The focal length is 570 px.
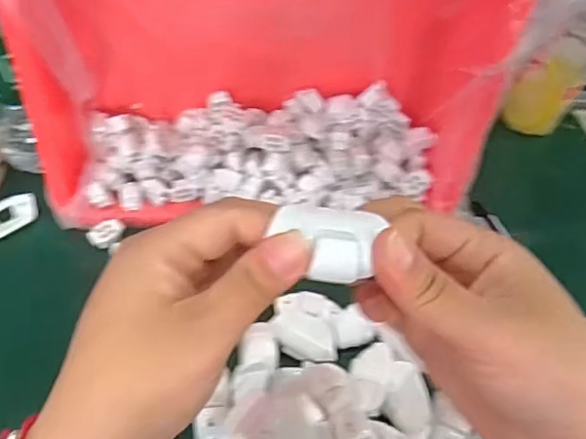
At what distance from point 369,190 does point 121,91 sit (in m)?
0.235

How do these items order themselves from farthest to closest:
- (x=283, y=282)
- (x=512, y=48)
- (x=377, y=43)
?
(x=377, y=43) → (x=512, y=48) → (x=283, y=282)

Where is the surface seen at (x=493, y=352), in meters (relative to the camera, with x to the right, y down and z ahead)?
(0.070, 0.047, 0.212)

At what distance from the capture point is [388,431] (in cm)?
38.6

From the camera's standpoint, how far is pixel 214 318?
0.206 meters

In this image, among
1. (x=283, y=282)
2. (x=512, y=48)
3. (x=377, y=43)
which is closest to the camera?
(x=283, y=282)

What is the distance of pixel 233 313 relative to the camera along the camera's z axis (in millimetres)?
208

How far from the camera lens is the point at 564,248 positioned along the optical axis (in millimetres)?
539

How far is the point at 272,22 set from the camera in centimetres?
43.1

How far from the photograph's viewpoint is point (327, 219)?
0.729 ft

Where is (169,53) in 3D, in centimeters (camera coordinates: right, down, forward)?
(-10.2, -13.8, 45.9)

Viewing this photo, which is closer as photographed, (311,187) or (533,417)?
(533,417)

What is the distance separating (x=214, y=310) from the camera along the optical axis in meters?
0.207

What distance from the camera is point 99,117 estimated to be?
1.630 feet

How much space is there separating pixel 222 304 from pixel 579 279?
408 mm

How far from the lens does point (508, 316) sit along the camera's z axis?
0.695ft

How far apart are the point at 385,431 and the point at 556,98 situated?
38.4 cm

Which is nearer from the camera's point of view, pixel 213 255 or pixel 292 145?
pixel 213 255

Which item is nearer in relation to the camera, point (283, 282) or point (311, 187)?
point (283, 282)

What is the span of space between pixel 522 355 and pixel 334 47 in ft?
1.033

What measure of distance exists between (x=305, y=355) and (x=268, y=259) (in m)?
0.228

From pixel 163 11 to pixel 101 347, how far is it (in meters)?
0.286

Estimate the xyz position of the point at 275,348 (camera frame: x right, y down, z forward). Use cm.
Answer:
(-1.3, 9.2, 41.3)
